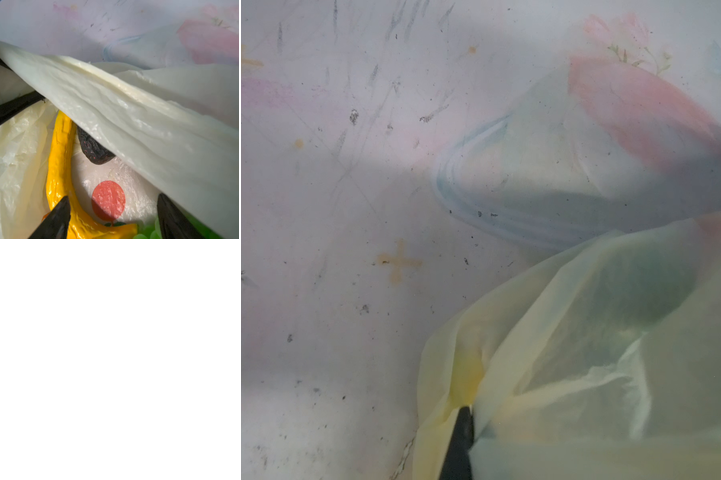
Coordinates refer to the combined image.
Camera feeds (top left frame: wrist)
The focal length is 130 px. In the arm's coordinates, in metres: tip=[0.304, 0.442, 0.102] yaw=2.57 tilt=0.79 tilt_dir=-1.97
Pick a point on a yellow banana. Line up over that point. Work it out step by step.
Yellow banana: at (60, 161)
Where the gripper would land: (121, 187)
Offset right in the image ≈ -0.071 m
Offset up in the image ≈ 0.029 m
Image right, in the arm's axes = (cos(yaw), sin(yaw)) = (cos(2.57), sin(2.57)) = (-0.841, 0.541)
Image up, in the arm's axes = (-sin(yaw), cos(yaw)) = (-0.541, -0.841)
Move = offset right × image right + offset up × image up = -0.071 × (-0.841, 0.541) + 0.029 × (-0.541, -0.841) = (0.044, -0.063) m
Target = tip + move = (0.304, 0.442) + (0.044, -0.063) = (0.348, 0.379) m
Distance to move = √(0.044² + (-0.063)²) = 0.077 m
Lined up already (within 0.02 m)? 0.077 ≥ 0.02, so no
